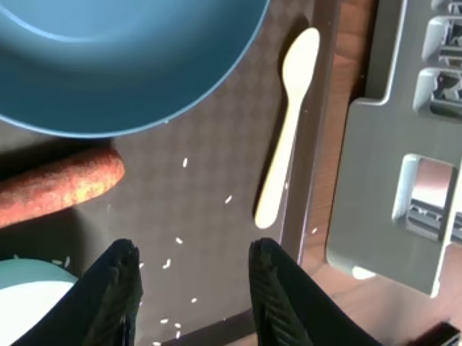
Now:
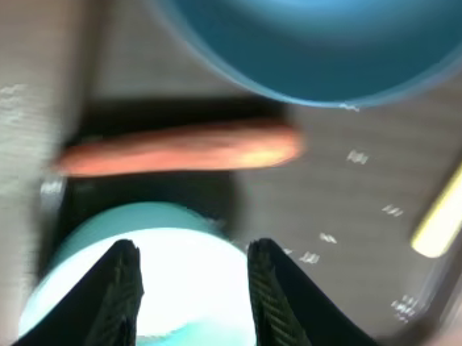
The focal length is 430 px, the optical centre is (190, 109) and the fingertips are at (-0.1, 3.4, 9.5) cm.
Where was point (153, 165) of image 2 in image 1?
out of view
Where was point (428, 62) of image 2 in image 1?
[221, 70]
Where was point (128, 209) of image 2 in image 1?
out of view
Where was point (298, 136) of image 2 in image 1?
[120, 160]
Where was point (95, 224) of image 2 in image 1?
out of view
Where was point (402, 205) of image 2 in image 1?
[234, 192]
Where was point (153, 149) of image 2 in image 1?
out of view
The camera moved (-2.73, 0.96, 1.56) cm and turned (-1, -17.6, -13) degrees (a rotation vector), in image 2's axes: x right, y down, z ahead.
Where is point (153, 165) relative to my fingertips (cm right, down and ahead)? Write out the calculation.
In image 1: out of view, so can't triangulate
Estimated depth ≈ 21.1 cm
Right of the camera = (x − centre x) × depth / focal length = (153 − 190) × 21.1 / 430 = -1.8 cm
Down from the camera = (y − centre y) × depth / focal length = (165 − 109) × 21.1 / 430 = 2.7 cm
From the fingertips = (right, down, depth) − fingertips = (-1.8, 2.7, 21.1) − (-0.1, 3.4, 9.5) = (-1.7, -0.7, 11.6) cm
Between the fingers? no
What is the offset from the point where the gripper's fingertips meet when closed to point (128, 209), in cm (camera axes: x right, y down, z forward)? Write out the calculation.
In image 1: out of view, so can't triangulate
Estimated depth ≈ 23.0 cm
Right of the camera = (x − centre x) × depth / focal length = (128 − 190) × 23.0 / 430 = -3.3 cm
Down from the camera = (y − centre y) × depth / focal length = (209 − 109) × 23.0 / 430 = 5.3 cm
From the fingertips = (right, down, depth) − fingertips = (-3.3, 5.3, 23.0) − (-0.1, 3.4, 9.5) = (-3.2, 1.9, 13.5) cm
Between the fingers? no
